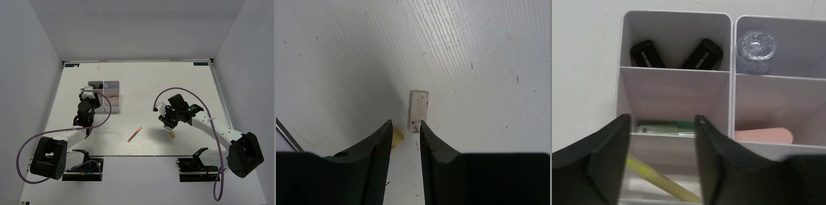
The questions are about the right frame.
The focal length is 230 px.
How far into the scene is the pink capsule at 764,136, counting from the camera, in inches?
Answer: 9.5 in
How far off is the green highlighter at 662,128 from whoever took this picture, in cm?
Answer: 26.6 cm
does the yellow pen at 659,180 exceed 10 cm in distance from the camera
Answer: yep
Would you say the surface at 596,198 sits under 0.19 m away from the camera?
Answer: yep
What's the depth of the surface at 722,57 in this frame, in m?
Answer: 0.220 m
